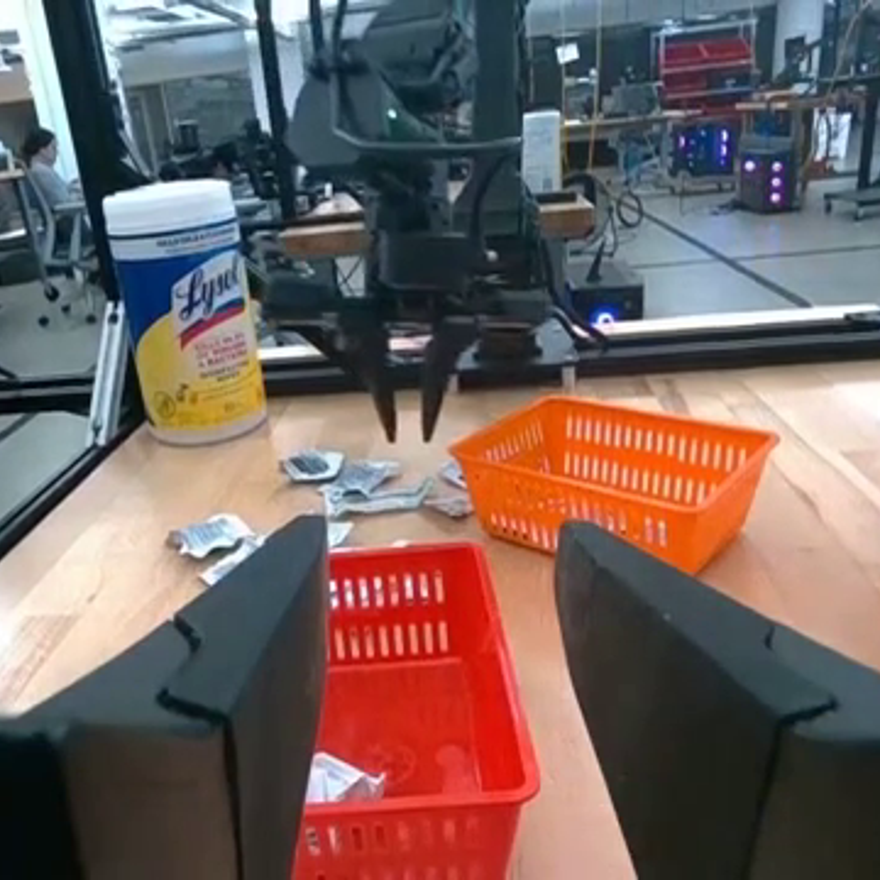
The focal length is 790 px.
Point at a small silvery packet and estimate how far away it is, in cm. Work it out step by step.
Pixel: (209, 536)
Edge pixels: (177, 548), (246, 524)
Size in pixels = sqrt((246 - 177)^2 + (548 - 524)^2) = 73 px
Physical size ≈ 5.1 cm
Depth = focal length * physical size / size in pixels = 790 * 5.1 / 73 = 55.2 cm
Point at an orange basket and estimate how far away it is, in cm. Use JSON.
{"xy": [639, 473], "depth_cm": 55.0}
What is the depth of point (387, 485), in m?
0.627
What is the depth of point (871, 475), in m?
0.560
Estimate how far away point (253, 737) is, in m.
0.068
